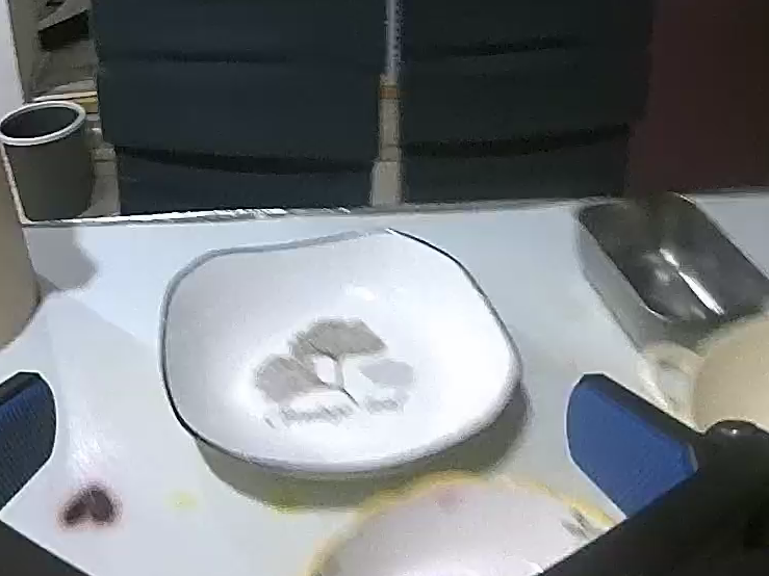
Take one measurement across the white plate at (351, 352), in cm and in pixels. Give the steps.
Physical size ≈ 19.7 cm
Opposite edges: (165, 380), (506, 333)
Apparent size = √((506 - 165)² + (380 - 333)²) = 344 px
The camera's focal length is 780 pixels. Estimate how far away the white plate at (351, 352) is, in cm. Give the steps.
Depth = focal length × physical size / apparent size = 780 × 19.7 / 344 = 44.7 cm
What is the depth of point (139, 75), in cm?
99.0
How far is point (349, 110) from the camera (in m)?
0.960
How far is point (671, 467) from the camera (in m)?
0.094
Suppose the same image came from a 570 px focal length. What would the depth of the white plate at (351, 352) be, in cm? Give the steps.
Depth = focal length × physical size / apparent size = 570 × 19.7 / 344 = 32.6 cm
